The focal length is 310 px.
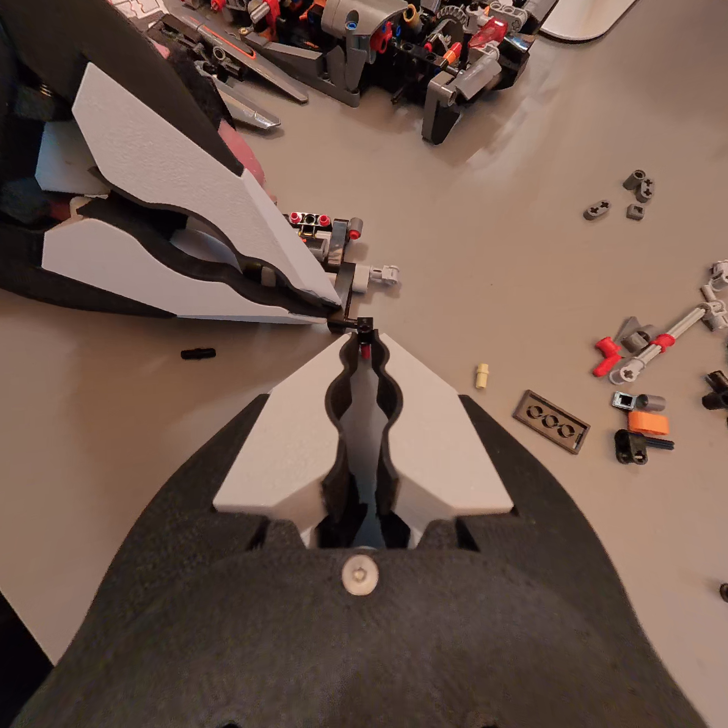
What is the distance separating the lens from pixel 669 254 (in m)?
0.174

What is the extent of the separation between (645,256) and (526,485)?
18.5 cm

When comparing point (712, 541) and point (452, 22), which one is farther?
point (452, 22)

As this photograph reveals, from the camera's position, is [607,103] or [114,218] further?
[607,103]

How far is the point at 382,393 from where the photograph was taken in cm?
10.8

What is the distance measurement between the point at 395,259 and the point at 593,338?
0.374 feet

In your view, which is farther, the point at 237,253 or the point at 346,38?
the point at 346,38

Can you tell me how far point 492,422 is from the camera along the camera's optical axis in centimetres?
8.4

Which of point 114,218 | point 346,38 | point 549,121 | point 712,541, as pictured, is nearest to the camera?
point 114,218

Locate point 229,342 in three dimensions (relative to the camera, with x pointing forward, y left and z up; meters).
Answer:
(0.164, 0.072, 0.012)

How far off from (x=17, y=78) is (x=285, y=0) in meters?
0.225

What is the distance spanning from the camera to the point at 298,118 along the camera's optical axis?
0.688ft

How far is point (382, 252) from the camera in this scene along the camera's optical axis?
178mm

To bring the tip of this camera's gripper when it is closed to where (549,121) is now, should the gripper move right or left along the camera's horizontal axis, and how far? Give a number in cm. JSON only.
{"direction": "right", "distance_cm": 12.3}

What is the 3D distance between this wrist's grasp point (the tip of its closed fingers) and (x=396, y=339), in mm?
20

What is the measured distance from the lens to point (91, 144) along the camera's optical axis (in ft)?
0.287

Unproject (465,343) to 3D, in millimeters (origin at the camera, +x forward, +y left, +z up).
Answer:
(162, -54, 11)

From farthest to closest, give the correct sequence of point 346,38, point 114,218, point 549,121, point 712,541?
point 549,121 → point 346,38 → point 712,541 → point 114,218

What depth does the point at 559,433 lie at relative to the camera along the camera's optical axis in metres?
0.146

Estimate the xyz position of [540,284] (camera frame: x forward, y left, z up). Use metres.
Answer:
(0.171, -0.099, 0.045)

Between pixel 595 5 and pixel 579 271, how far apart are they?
23.1 cm

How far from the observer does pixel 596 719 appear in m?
0.037

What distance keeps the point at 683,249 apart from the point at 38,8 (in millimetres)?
279

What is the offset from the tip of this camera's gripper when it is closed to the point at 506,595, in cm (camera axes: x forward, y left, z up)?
(-10.5, -2.1, -5.1)

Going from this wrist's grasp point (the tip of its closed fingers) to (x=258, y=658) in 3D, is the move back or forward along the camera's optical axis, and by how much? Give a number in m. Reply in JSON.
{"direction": "back", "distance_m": 0.111}

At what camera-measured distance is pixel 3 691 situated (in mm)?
136

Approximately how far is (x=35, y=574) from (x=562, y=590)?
0.204 m
